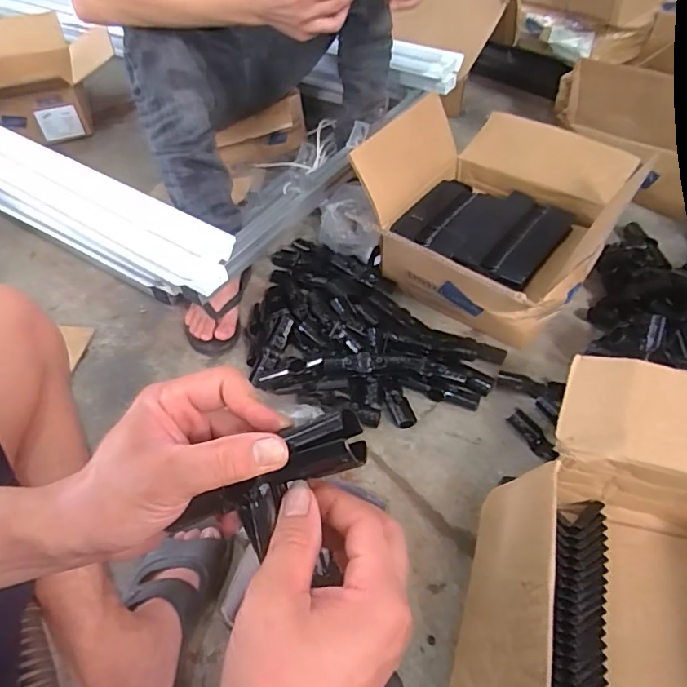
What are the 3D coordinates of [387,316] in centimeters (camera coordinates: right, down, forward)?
(7.7, -4.8, 91.7)

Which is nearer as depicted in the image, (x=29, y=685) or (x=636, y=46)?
(x=29, y=685)

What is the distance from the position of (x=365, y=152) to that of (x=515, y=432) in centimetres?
53.8

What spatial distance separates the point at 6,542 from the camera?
288mm

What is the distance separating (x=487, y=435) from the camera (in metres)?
0.82

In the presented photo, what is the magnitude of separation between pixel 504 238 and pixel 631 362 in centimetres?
35.1

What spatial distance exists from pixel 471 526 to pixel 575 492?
0.483 feet

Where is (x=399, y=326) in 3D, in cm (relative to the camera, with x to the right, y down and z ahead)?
(9.6, -2.9, 90.6)

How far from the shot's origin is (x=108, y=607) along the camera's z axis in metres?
0.53

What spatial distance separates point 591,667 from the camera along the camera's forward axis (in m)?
0.59

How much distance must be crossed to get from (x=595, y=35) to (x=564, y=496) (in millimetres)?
1122

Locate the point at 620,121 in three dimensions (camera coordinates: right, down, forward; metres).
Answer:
(0.631, -0.505, 1.200)

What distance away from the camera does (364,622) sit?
0.23 meters

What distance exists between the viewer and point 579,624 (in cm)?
61.4

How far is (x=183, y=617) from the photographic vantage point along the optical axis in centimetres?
62.5

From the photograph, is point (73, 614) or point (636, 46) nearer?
point (73, 614)

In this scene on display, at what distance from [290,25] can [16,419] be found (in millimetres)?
639

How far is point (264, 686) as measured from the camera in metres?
0.22

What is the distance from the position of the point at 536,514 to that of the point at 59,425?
52.6cm

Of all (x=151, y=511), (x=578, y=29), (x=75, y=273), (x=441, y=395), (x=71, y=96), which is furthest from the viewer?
(x=71, y=96)

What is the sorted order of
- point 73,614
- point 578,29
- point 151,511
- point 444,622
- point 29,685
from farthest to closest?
1. point 578,29
2. point 444,622
3. point 73,614
4. point 29,685
5. point 151,511

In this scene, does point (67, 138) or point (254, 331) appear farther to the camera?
point (67, 138)

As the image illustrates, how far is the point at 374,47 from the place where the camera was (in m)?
1.07
